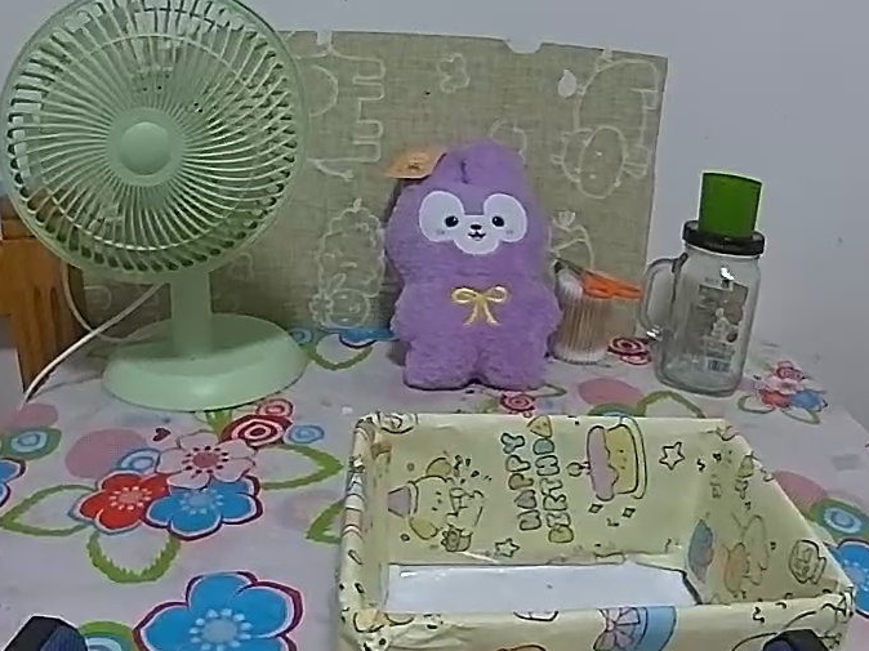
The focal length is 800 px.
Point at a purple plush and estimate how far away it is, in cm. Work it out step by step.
Location: (472, 271)
Edge pixels: (396, 273), (548, 262)
Size in the image = sqrt((548 - 396)^2 + (273 - 262)^2) = 152 px
Actual size: about 13.0 cm
Depth = focal length * actual size / size in the image = 800 * 13.0 / 152 = 68.4 cm
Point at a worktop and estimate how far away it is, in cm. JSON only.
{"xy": [179, 529], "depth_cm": 46.4}
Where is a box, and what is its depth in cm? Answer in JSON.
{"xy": [592, 529], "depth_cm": 41.3}
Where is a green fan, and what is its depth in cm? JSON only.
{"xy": [154, 181], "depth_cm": 48.8}
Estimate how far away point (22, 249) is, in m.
0.685
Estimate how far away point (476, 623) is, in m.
0.254
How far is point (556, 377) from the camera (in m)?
0.687
